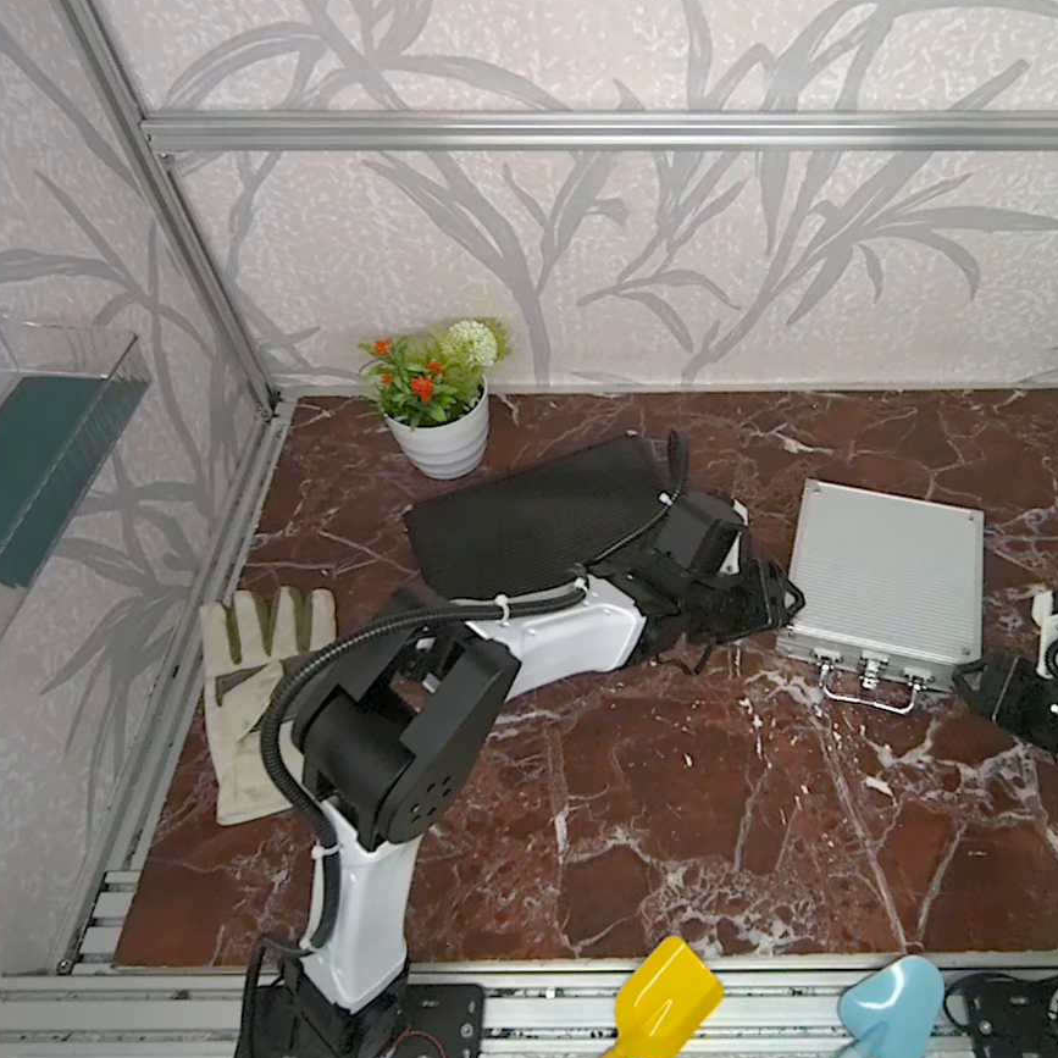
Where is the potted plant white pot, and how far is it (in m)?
(431, 386), 1.029 m
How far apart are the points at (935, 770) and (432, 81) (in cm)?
87.5
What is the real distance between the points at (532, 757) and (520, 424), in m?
0.463
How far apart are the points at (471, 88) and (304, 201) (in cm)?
25.2
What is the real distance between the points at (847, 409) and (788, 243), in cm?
24.5
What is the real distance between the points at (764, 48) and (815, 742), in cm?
71.1
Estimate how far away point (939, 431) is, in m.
1.186
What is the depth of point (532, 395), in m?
1.243
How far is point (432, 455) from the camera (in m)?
1.090
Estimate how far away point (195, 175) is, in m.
1.015
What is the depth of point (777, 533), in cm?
108.9
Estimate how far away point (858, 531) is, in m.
1.019
